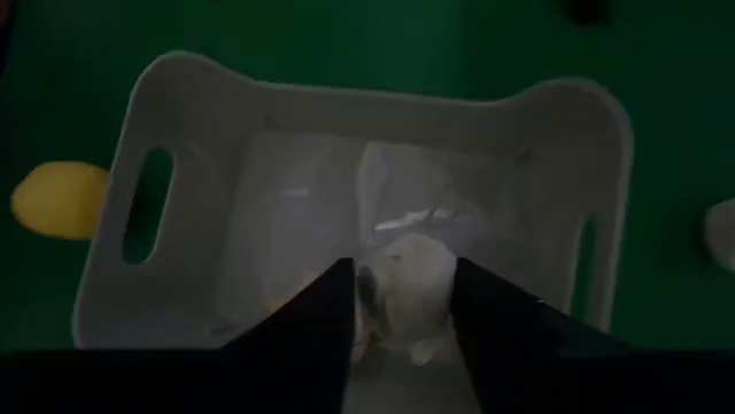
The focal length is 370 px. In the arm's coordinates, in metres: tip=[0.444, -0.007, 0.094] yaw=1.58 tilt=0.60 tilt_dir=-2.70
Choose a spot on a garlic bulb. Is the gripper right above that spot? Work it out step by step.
Garlic bulb: pixel (404, 282)
Where the gripper would land: (407, 272)
Offset right in the image ≈ 0.002 m
Offset up in the image ≈ -0.003 m
Image right, in the arm's axes = (cos(yaw), sin(yaw)) = (cos(1.58), sin(1.58)) = (-0.009, 1.000)
Image up, in the arm's axes = (-sin(yaw), cos(yaw)) = (-1.000, -0.009)
Move = offset right · image right + offset up · image up = 0.002 · (-0.009, 1.000) + (-0.003) · (-1.000, -0.009) = (0.003, 0.002) m
New position = tip + move = (0.444, -0.007) + (0.003, 0.002) = (0.447, -0.005) m
Distance to move = √(0.003² + 0.002²) = 0.004 m
Lined up (within 0.02 m)? 0.004 < 0.02, so yes
